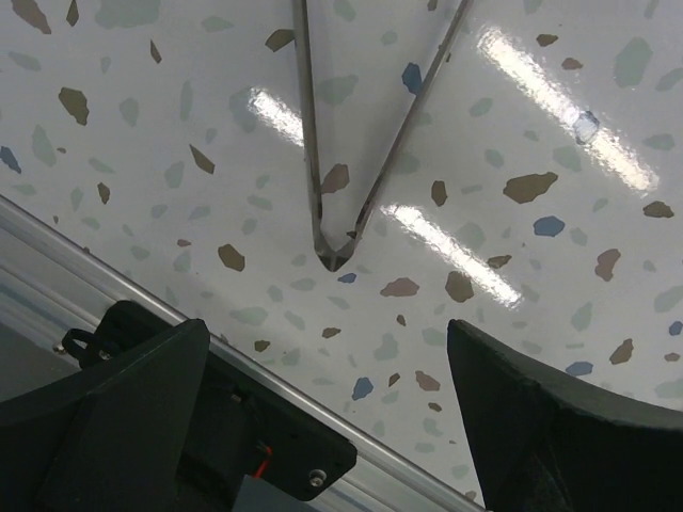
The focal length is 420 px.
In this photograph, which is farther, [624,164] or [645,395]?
[645,395]

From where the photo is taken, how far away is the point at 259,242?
0.244 metres

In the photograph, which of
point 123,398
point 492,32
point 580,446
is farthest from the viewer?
point 492,32

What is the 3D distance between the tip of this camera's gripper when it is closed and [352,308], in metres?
0.109

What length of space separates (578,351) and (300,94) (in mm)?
219

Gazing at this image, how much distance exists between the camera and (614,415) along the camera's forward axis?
0.068 metres

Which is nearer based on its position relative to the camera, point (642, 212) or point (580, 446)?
point (580, 446)

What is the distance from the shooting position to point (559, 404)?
7.5 centimetres

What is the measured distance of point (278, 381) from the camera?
287 mm

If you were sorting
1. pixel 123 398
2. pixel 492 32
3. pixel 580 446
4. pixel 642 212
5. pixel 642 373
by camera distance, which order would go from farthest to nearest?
1. pixel 642 373
2. pixel 642 212
3. pixel 492 32
4. pixel 123 398
5. pixel 580 446

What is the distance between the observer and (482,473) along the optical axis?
0.111 meters

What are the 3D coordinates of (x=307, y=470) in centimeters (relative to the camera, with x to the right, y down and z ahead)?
(-3.0, 15.9, 31.1)

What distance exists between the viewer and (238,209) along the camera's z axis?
236 mm

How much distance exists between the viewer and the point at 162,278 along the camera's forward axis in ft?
0.860

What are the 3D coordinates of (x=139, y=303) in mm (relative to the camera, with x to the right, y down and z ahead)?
(-136, 29, 269)

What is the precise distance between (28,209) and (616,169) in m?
0.333

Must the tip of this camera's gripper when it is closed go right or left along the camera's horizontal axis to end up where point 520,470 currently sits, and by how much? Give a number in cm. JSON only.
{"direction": "right", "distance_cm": 4.5}

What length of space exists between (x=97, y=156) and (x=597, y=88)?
261 mm

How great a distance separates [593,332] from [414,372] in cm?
11.0

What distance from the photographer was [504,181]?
0.702 feet

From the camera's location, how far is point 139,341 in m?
0.271

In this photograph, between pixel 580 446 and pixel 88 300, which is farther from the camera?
pixel 88 300

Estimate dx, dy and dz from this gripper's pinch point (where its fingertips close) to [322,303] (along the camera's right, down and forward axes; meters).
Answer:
(-0.008, 0.003, 0.108)

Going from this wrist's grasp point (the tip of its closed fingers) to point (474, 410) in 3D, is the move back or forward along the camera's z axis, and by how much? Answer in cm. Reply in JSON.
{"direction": "back", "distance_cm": 3.1}

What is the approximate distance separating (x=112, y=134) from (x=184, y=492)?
18.7 centimetres

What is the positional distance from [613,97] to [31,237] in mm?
333

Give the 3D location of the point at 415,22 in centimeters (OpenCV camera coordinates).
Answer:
(3.1, -10.8, 18.8)
